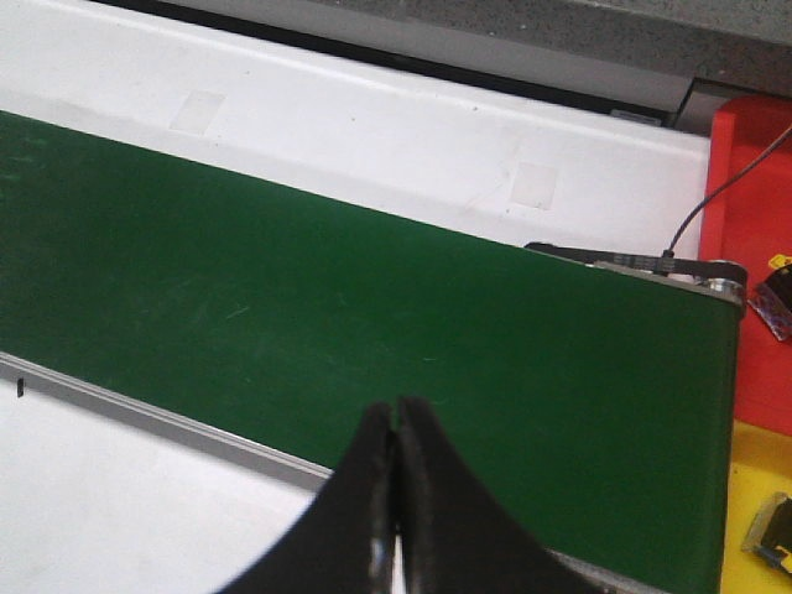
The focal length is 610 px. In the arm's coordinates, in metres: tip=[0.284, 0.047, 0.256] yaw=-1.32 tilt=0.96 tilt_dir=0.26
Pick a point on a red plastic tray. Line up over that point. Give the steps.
Red plastic tray: pixel (746, 228)
Where the gripper would land: (413, 586)
Gap right in the picture ≈ 0.234 m
Gap up in the picture ≈ 0.226 m
Picture right, in the arm's axes = (cos(yaw), sin(yaw)) = (cos(-1.32), sin(-1.32)) = (0.248, -0.969)
Picture up, in the arm's axes = (-sin(yaw), cos(yaw)) = (0.969, 0.248)
Move = gap right × picture right + gap up × picture up = 0.234 × (0.248, -0.969) + 0.226 × (0.969, 0.248) = (0.277, -0.171) m
New position = tip + move = (0.284, 0.047) + (0.277, -0.171) = (0.561, -0.124) m
Distance to move = √(0.277² + (-0.171)²) = 0.326 m
Lined up already (within 0.02 m)? 0.326 ≥ 0.02, so no
